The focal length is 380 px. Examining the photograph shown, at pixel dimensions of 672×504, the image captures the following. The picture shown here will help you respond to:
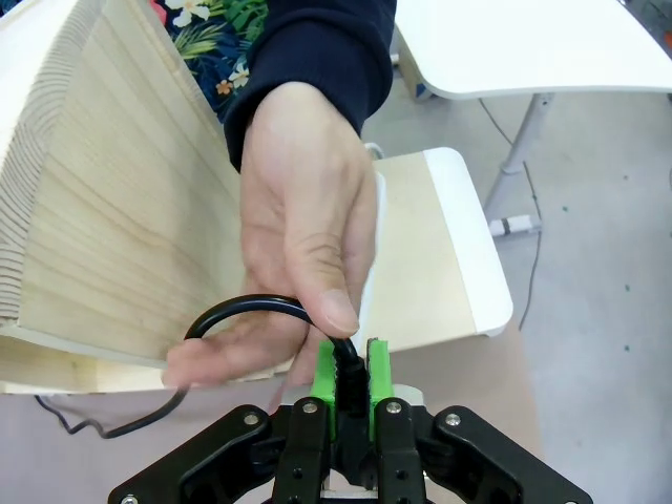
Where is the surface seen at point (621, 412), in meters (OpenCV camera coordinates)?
(1.053, 0.556, 1.041)

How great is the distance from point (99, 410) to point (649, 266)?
181.5cm

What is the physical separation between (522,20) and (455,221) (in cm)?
52.0

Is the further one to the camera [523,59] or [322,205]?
[523,59]

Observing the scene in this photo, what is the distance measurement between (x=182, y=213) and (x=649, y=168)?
2.012m

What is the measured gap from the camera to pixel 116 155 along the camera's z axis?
0.471 ft

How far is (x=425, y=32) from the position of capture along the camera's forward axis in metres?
0.558

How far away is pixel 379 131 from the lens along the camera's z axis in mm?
1576

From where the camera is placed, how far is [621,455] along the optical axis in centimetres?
98.2

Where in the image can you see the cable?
(236, 307)

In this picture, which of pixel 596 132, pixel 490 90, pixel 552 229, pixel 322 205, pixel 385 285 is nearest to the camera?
pixel 322 205

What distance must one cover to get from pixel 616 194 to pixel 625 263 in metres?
0.319

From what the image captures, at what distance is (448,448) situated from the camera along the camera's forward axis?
9.1 cm

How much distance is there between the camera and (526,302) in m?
1.232

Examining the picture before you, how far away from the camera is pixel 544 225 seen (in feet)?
4.322

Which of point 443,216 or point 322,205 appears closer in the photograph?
point 322,205

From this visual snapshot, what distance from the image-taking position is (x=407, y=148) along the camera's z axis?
1529 mm

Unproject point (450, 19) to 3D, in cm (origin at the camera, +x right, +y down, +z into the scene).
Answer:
(20.7, -43.8, 56.8)
